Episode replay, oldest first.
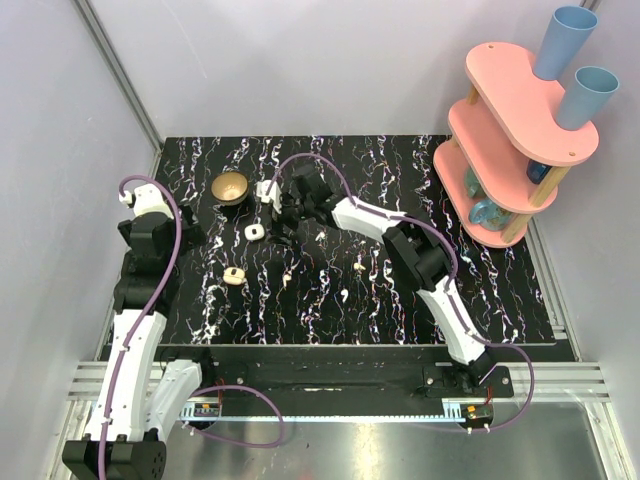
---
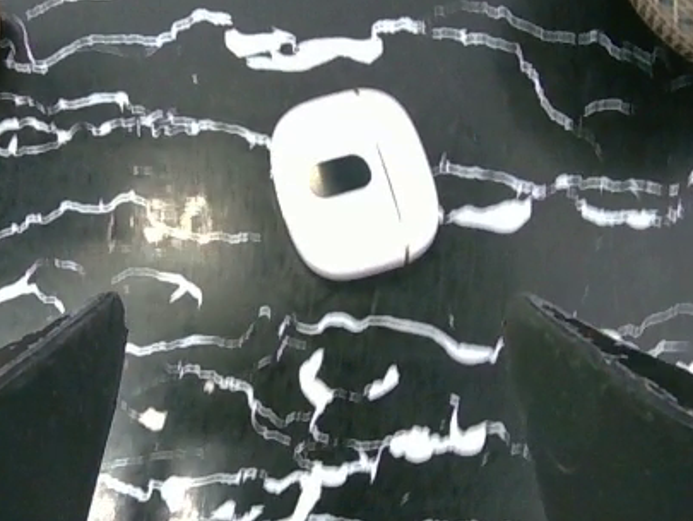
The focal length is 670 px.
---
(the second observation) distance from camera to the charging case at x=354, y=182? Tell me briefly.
Close to 19.0 centimeters.

